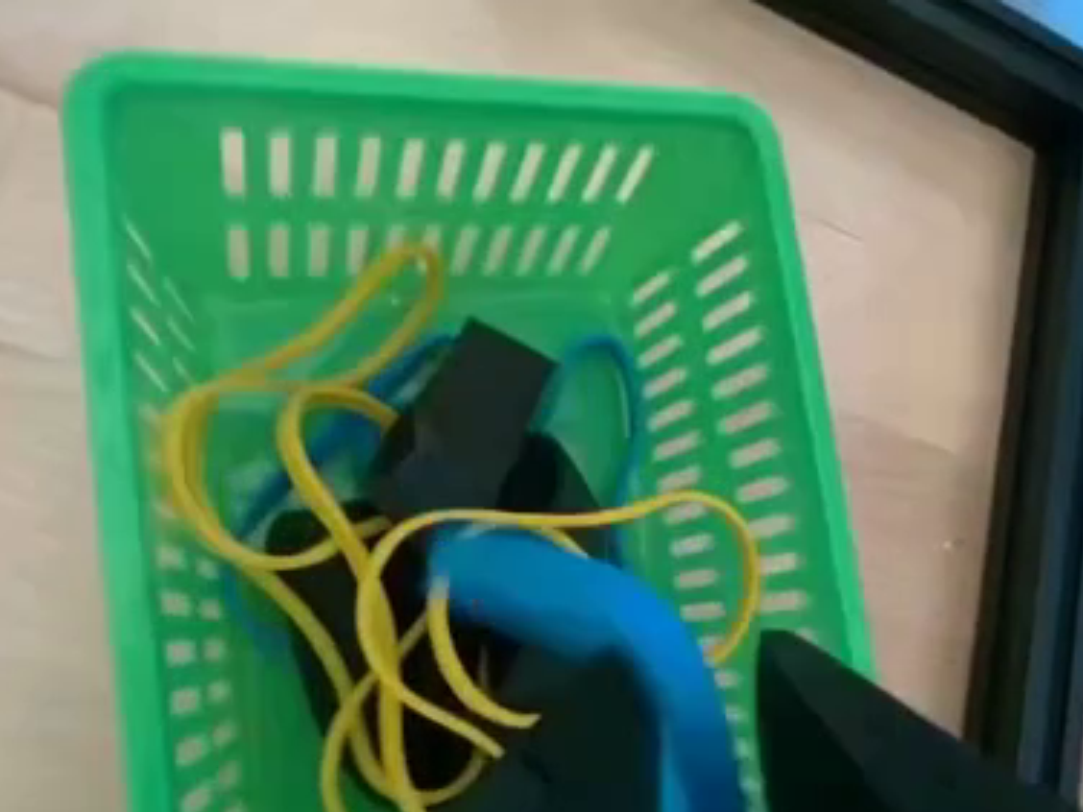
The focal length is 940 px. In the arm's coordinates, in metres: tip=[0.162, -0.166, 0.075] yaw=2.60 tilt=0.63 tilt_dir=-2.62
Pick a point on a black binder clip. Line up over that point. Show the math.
Black binder clip: pixel (476, 418)
Spot straight below the gripper: (533, 679)
Error right in the image ≈ -0.018 m
Error up in the image ≈ 0.047 m
Image right, in the arm's axes = (cos(yaw), sin(yaw)) = (cos(2.60), sin(2.60)) = (-0.857, 0.516)
Image up, in the arm's axes = (-sin(yaw), cos(yaw)) = (-0.516, -0.857)
Move = error right · image right + error up · image up = -0.018 · (-0.857, 0.516) + 0.047 · (-0.516, -0.857) = (-0.009, -0.050) m
New position = tip + move = (0.162, -0.166) + (-0.009, -0.050) = (0.153, -0.216) m
Length of the move = √((-0.009)² + (-0.050)²) = 0.051 m
Lined up to begin with (within 0.02 m)? 0.051 ≥ 0.02, so no
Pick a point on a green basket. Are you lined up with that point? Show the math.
Green basket: pixel (430, 174)
Spot straight below the gripper: (533, 679)
Error right in the image ≈ -0.030 m
Error up in the image ≈ 0.086 m
Image right, in the arm's axes = (cos(yaw), sin(yaw)) = (cos(2.60), sin(2.60)) = (-0.857, 0.516)
Image up, in the arm's axes = (-sin(yaw), cos(yaw)) = (-0.516, -0.857)
Move = error right · image right + error up · image up = -0.030 · (-0.857, 0.516) + 0.086 · (-0.516, -0.857) = (-0.019, -0.089) m
New position = tip + move = (0.162, -0.166) + (-0.019, -0.089) = (0.143, -0.255) m
Length of the move = √((-0.019)² + (-0.089)²) = 0.091 m
Lined up (within 0.02 m)? 0.091 ≥ 0.02, so no
